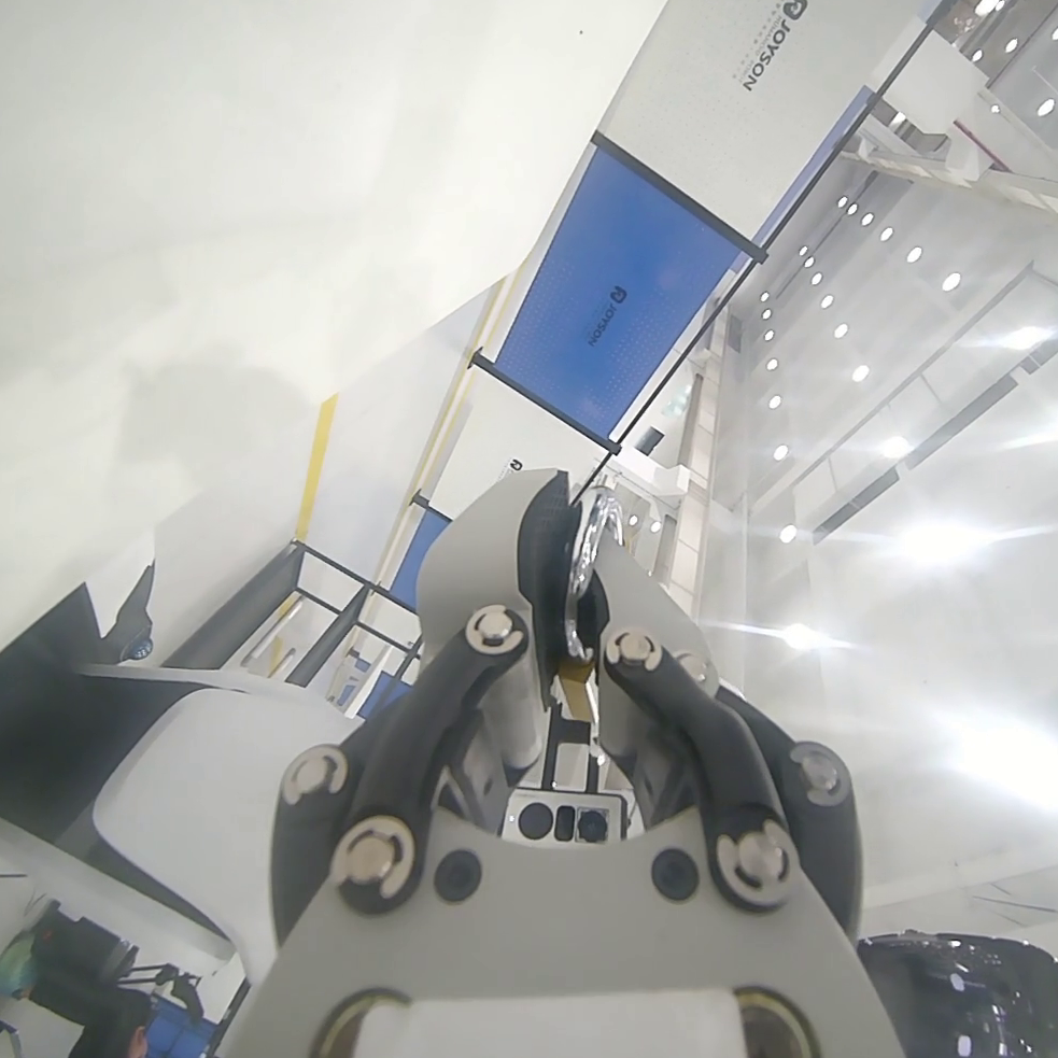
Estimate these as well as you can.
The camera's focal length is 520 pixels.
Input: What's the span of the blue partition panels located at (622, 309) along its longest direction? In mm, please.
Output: 1410mm
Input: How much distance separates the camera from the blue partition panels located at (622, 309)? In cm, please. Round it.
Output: 299cm
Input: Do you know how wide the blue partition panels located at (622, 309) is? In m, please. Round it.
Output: 0.90m
